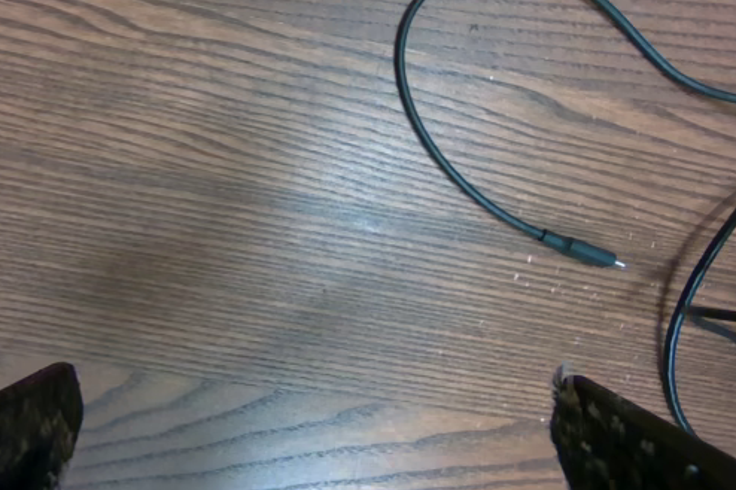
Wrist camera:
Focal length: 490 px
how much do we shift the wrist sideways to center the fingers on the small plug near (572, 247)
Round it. 12 cm to the right
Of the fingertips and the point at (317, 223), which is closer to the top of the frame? the point at (317, 223)
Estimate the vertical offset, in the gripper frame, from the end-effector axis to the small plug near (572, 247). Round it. 4 cm down
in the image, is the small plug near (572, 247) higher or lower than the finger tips higher
